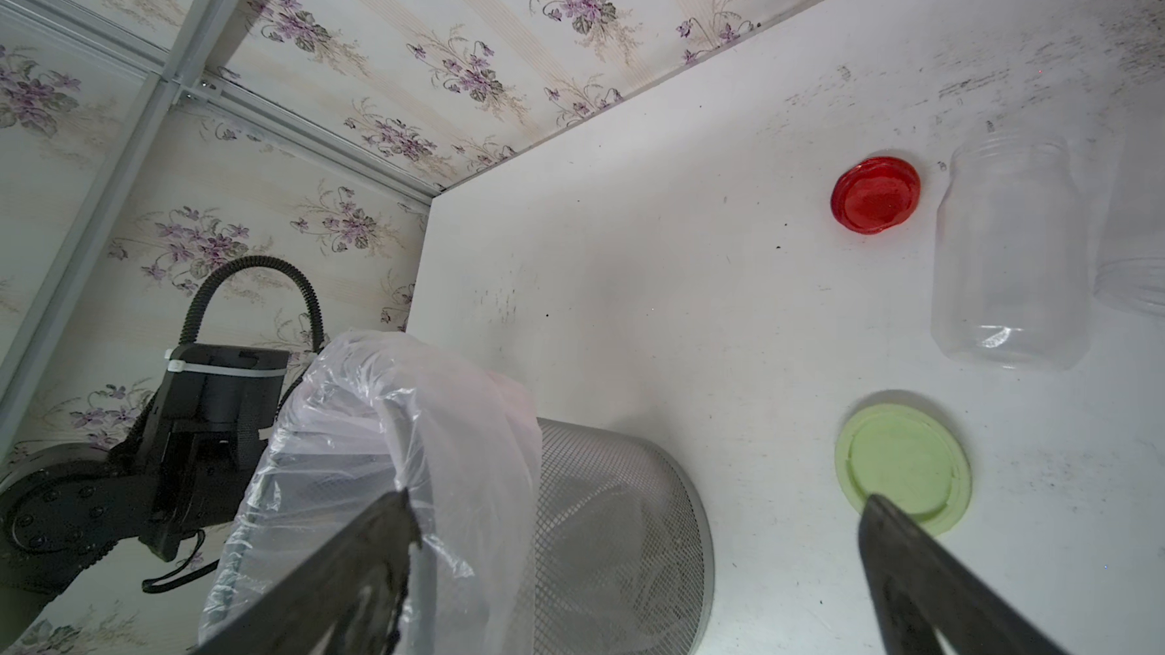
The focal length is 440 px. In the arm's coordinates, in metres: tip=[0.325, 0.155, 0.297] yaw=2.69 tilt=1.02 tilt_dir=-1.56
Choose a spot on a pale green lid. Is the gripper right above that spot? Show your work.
Pale green lid: at (899, 455)
Where the gripper would land: (878, 488)
Gap right in the image ≈ 0.018 m
Gap up in the image ≈ 0.020 m
Image right, in the arm's axes = (cos(yaw), sin(yaw)) = (cos(2.69), sin(2.69)) = (-0.900, 0.436)
Image up, in the arm's axes = (-sin(yaw), cos(yaw)) = (-0.436, -0.900)
Move = gap right × image right + gap up × image up = 0.018 × (-0.900, 0.436) + 0.020 × (-0.436, -0.900) = (-0.025, -0.010) m
New position = tip + move = (0.325, 0.155) + (-0.025, -0.010) = (0.300, 0.145) m
Length of the move = √((-0.025)² + (-0.010)²) = 0.027 m
Lined up (within 0.02 m)? 0.027 ≥ 0.02, so no
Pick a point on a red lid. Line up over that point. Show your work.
Red lid: at (877, 188)
Where the gripper would land: (878, 488)
Gap right in the image ≈ 0.041 m
Gap up in the image ≈ 0.212 m
Image right, in the arm's axes = (cos(yaw), sin(yaw)) = (cos(2.69), sin(2.69)) = (-0.900, 0.436)
Image up, in the arm's axes = (-sin(yaw), cos(yaw)) = (-0.436, -0.900)
Move = gap right × image right + gap up × image up = 0.041 × (-0.900, 0.436) + 0.212 × (-0.436, -0.900) = (-0.129, -0.173) m
New position = tip + move = (0.325, 0.155) + (-0.129, -0.173) = (0.196, -0.018) m
Length of the move = √((-0.129)² + (-0.173)²) = 0.216 m
Lined up before the move (within 0.02 m)? 0.216 ≥ 0.02, so no
